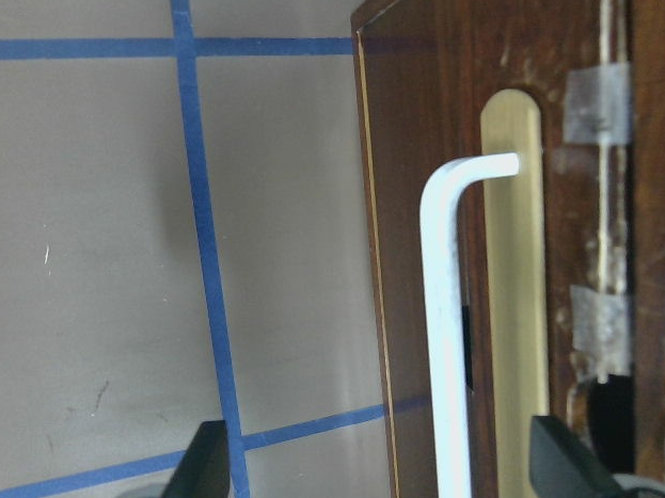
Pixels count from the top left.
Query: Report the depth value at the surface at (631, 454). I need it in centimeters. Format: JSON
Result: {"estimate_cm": 14.3}
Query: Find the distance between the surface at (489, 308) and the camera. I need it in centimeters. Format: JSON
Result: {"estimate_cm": 19.3}
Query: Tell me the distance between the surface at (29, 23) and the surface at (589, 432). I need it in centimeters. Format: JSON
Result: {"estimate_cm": 30.5}
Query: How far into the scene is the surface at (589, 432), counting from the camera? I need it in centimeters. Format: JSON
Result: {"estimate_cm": 15.5}
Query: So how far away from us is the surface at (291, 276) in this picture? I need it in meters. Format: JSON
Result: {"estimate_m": 0.318}
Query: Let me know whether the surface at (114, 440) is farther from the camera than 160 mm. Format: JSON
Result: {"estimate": true}
